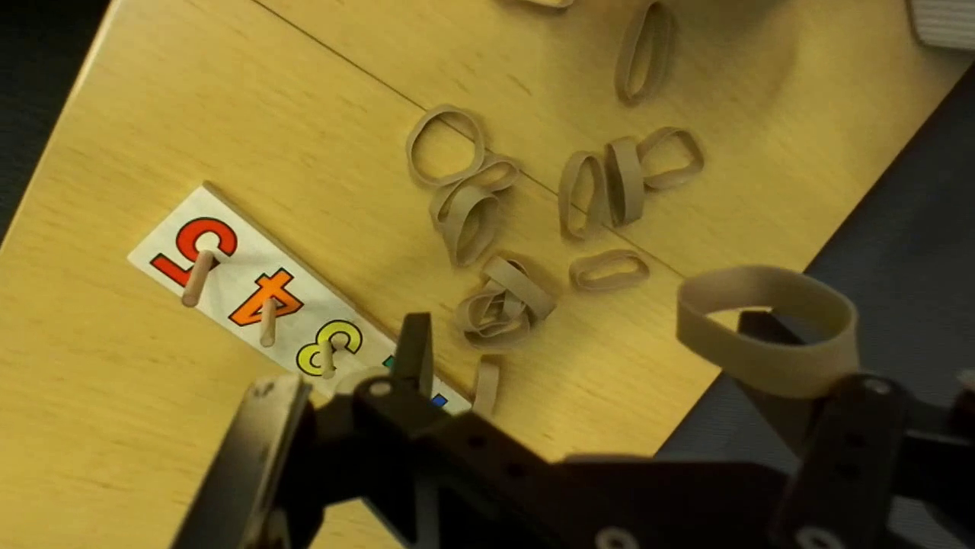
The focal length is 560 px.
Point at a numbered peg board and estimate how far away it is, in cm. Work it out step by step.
Location: (259, 271)
Edges: (165, 219), (349, 373)
Span in pixels = sqrt((349 - 165)**2 + (373 - 219)**2) = 240 px
Actual span ~ 12.9 cm
Depth = focal length * actual span / span in pixels = 560 * 12.9 / 240 = 30.1 cm
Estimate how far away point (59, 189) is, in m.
0.261
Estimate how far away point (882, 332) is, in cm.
41.8
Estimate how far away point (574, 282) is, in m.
0.366
